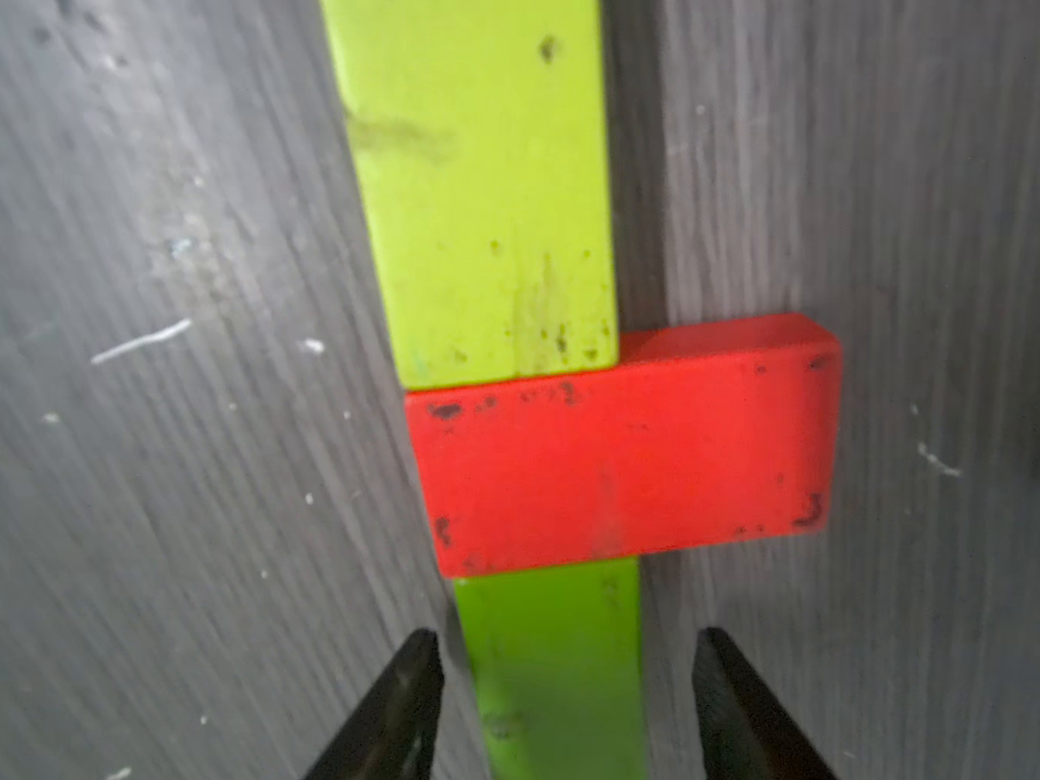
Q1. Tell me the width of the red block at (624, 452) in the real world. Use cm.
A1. Around 2.9 centimetres.

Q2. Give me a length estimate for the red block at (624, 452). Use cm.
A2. Around 6.1 centimetres.

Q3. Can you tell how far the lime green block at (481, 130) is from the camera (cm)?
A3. Around 6.2 centimetres.

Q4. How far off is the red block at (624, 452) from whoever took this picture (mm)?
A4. Around 76 millimetres.

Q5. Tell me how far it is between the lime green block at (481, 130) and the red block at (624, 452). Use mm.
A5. Around 45 millimetres.

